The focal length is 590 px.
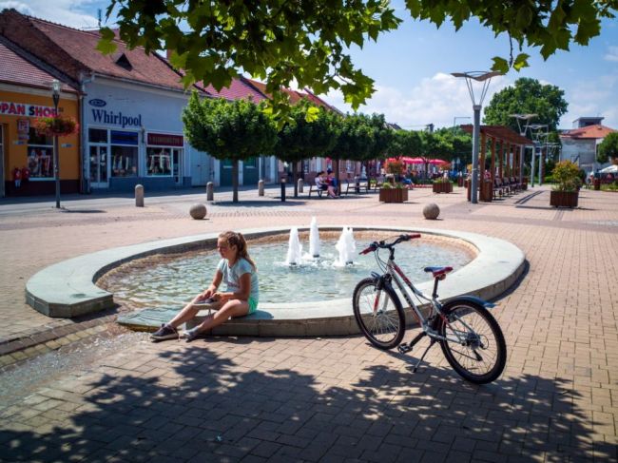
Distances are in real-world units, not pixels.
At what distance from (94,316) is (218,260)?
14.0 feet

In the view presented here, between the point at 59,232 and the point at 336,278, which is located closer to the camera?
the point at 336,278

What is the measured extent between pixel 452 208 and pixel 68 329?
18.7 metres

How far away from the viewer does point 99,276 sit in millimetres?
8250

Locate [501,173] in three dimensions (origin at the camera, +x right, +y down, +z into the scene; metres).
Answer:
(10.91, -3.29, 33.50)

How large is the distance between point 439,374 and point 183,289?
4.49 metres

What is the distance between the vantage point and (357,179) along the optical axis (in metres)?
35.7

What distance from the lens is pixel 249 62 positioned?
4672 mm

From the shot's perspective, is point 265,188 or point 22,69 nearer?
point 22,69

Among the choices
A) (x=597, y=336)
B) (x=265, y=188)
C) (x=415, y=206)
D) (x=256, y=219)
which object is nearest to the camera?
(x=597, y=336)

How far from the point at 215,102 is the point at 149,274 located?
18756mm

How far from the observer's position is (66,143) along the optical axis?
96.5ft

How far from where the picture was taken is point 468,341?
14.9 ft

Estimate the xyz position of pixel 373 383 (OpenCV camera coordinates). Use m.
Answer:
(0.50, 1.18, 4.58)

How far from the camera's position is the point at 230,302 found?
18.7 feet

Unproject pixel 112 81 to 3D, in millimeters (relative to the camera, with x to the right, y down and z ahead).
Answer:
(-10667, -8161, 32125)

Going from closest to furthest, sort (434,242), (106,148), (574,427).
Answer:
(574,427), (434,242), (106,148)

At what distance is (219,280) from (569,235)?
35.5 feet

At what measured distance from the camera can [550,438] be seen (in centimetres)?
363

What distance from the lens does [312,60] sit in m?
5.66

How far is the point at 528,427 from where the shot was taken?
149 inches

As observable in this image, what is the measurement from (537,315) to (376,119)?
3764 cm

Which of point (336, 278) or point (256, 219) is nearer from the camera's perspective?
point (336, 278)
